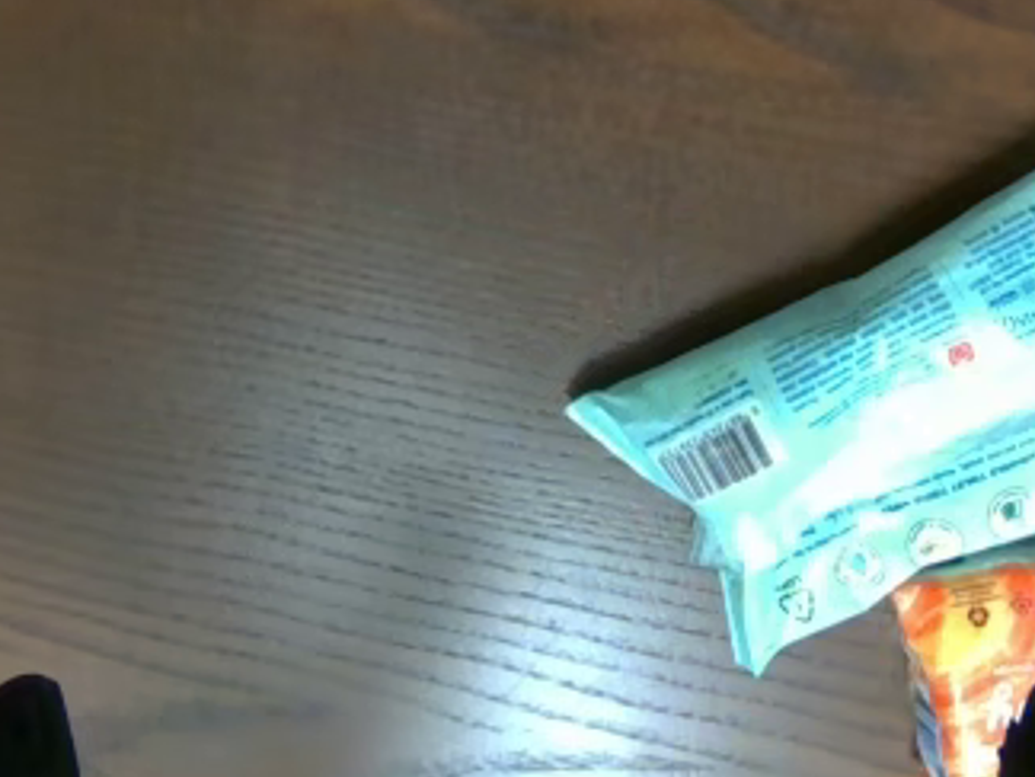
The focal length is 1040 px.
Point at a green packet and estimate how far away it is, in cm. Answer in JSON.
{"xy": [937, 414], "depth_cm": 22.9}
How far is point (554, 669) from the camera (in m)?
0.28
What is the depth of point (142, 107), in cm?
24.3
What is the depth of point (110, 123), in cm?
24.5
